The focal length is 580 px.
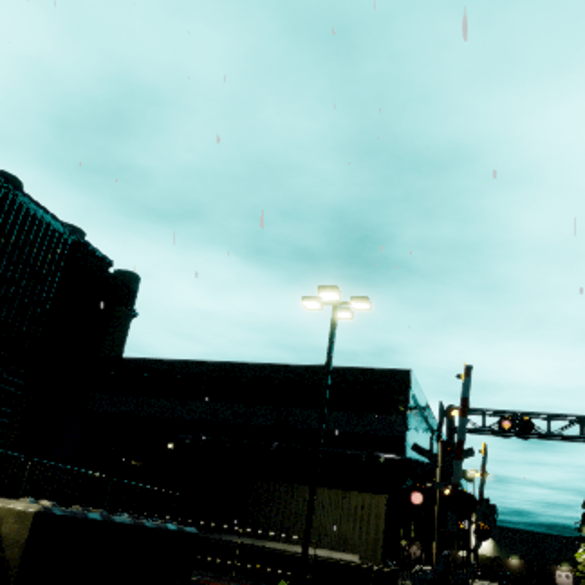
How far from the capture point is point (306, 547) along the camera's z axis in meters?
17.2

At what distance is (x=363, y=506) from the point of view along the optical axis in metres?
23.6

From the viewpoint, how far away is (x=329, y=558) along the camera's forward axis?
23.0 m

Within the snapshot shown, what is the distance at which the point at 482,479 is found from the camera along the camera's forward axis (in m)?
27.4

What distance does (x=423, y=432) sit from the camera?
35834 mm

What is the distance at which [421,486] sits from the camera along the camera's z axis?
16.4 m

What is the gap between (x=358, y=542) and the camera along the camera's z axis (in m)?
23.1

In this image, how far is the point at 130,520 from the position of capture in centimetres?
816

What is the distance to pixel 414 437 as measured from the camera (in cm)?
3250
